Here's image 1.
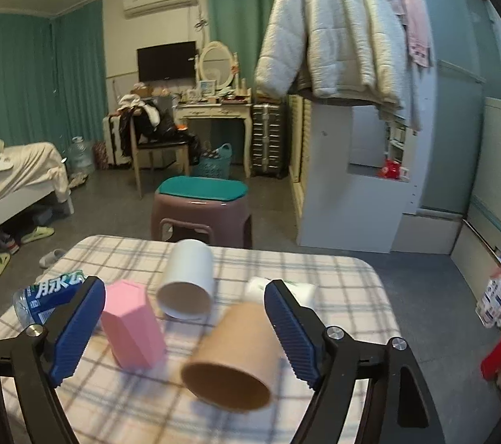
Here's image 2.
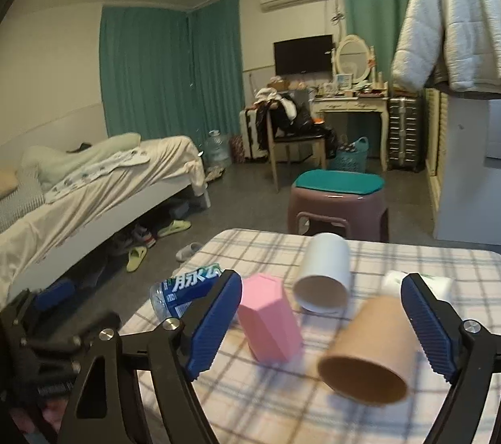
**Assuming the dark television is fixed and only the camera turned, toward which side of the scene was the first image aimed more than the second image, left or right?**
right

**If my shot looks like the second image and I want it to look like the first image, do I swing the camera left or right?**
right

